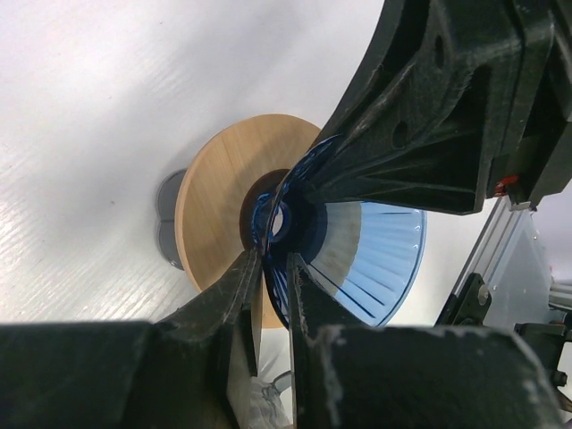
Q: Which one is closer up, the wooden collar at x=219, y=201 or the spot at x=537, y=108?
A: The spot at x=537, y=108
Q: Can you tell how far the blue dripper at x=375, y=259 is from the camera?
A: 188 millimeters
Q: i need the depth for the spot at x=264, y=106
A: 292 millimeters
Q: whether the spot at x=479, y=51 is farther from the viewer than the spot at x=136, y=254
(yes/no)
A: No
